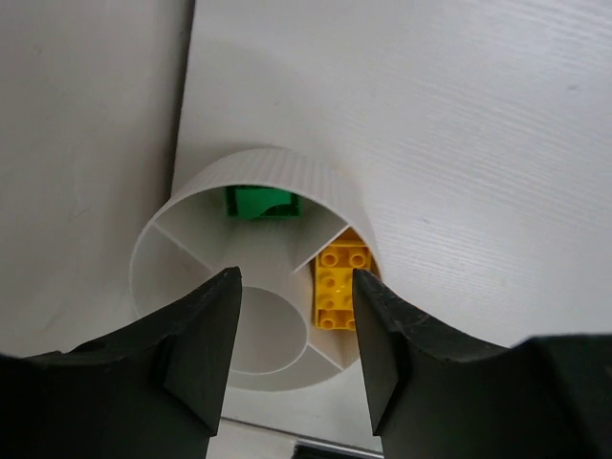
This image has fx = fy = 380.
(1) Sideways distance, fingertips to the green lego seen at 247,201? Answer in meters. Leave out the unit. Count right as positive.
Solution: -0.030
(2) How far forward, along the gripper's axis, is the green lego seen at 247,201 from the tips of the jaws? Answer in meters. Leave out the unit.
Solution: 0.073
